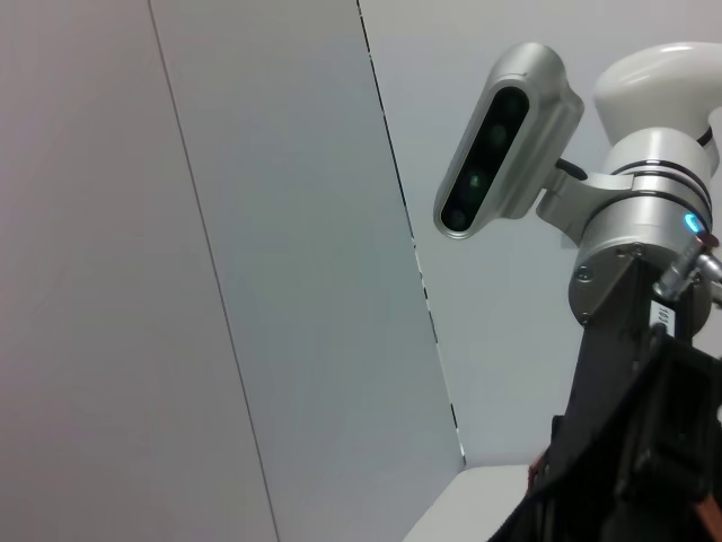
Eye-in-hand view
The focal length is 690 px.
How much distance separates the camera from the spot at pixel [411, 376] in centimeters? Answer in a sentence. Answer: It's about 81.2 centimetres away.
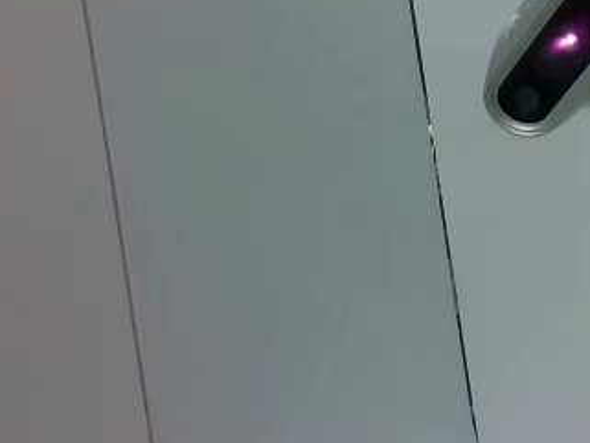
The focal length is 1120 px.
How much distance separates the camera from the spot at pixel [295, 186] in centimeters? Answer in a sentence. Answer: It's about 69.3 centimetres away.
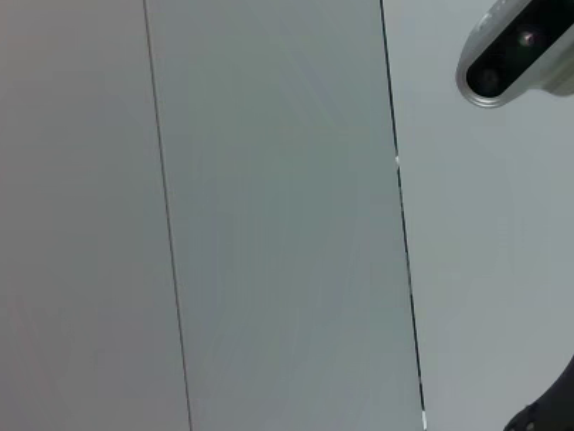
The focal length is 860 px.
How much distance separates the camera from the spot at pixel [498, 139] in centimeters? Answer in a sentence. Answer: It's about 85.8 centimetres away.
